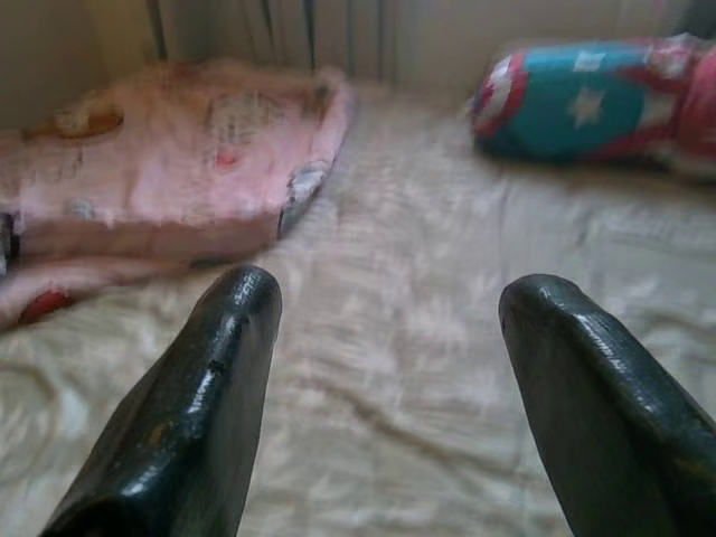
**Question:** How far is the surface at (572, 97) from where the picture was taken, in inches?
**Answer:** 34 in

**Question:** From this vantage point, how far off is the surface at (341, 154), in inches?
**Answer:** 37 in

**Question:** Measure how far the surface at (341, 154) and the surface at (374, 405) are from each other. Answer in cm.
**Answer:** 60 cm

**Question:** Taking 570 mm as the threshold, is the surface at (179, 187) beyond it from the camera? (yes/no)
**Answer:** yes

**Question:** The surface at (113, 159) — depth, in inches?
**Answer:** 32 in

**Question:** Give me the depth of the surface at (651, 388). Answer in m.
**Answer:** 0.06 m

